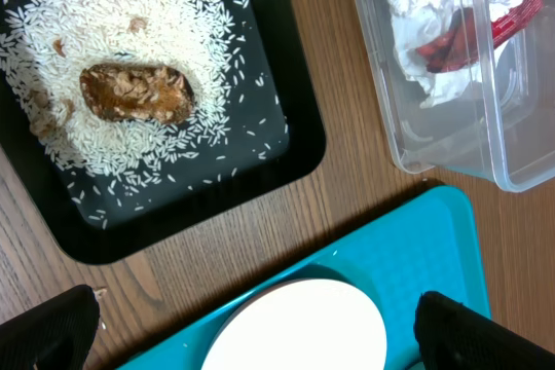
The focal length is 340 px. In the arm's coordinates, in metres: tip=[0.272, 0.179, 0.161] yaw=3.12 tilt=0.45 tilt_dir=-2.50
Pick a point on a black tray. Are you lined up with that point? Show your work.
Black tray: pixel (287, 154)
Spot straight below the gripper: (177, 192)
Error right in the picture ≈ 0.087 m
Error up in the picture ≈ 0.027 m
Picture right, in the arm's axes = (cos(yaw), sin(yaw)) = (cos(3.12), sin(3.12)) = (-1.000, 0.022)
Picture up, in the arm's axes = (-sin(yaw), cos(yaw)) = (-0.022, -1.000)
Move = error right × picture right + error up × picture up = 0.087 × (-1.000, 0.022) + 0.027 × (-0.022, -1.000) = (-0.088, -0.025) m
Goal = tip + move = (0.272, 0.179) + (-0.088, -0.025) = (0.184, 0.154) m
Length of the move = √((-0.088)² + (-0.025)²) = 0.091 m
Lined up (within 0.02 m)? 0.091 ≥ 0.02, so no
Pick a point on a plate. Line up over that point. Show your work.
Plate: pixel (299, 329)
Spot straight below the gripper: (177, 192)
Error right in the picture ≈ 0.105 m
Error up in the picture ≈ -0.134 m
Picture right, in the arm's axes = (cos(yaw), sin(yaw)) = (cos(3.12), sin(3.12)) = (-1.000, 0.022)
Picture up, in the arm's axes = (-sin(yaw), cos(yaw)) = (-0.022, -1.000)
Move = error right × picture right + error up × picture up = 0.105 × (-1.000, 0.022) + (-0.134) × (-0.022, -1.000) = (-0.102, 0.136) m
Goal = tip + move = (0.272, 0.179) + (-0.102, 0.136) = (0.170, 0.315) m
Length of the move = √((-0.102)² + 0.136²) = 0.170 m
Lined up before the move (within 0.02 m)? 0.170 ≥ 0.02, so no
